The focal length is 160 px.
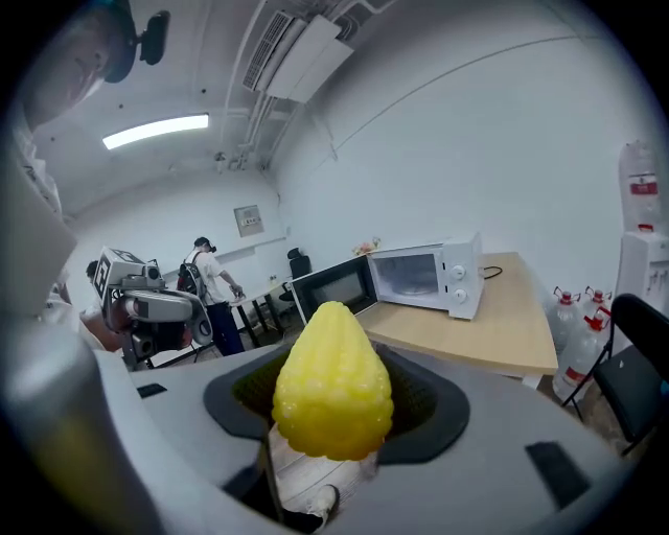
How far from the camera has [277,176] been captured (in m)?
2.739

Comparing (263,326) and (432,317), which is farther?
(263,326)

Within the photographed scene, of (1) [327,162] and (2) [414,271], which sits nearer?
(2) [414,271]

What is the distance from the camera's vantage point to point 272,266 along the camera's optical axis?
296.0 centimetres

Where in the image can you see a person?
(212,288)

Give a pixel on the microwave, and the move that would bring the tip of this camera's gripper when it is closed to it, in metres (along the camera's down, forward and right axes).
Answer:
[424, 277], offset (-0.003, 0.622, 0.457)

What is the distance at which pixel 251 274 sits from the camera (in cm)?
269.6

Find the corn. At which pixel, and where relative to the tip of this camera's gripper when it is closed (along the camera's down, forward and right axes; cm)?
(333, 386), offset (1.1, -3.3, 0.6)

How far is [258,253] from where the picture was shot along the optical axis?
2801mm

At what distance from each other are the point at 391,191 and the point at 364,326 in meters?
1.231

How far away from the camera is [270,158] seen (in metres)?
2.677

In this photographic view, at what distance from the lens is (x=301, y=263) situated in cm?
294.6

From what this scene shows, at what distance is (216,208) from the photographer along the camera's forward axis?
7.549ft

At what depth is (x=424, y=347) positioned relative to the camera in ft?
1.270

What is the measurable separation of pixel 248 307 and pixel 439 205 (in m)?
2.882

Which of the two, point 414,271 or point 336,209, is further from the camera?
point 336,209

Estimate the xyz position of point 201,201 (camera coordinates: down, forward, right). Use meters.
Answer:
(-1.142, 2.115, -2.300)

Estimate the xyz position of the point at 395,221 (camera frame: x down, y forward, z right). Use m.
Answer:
(-0.429, 1.373, 0.559)

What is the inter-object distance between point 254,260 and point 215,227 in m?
0.910

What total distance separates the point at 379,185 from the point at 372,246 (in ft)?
2.851
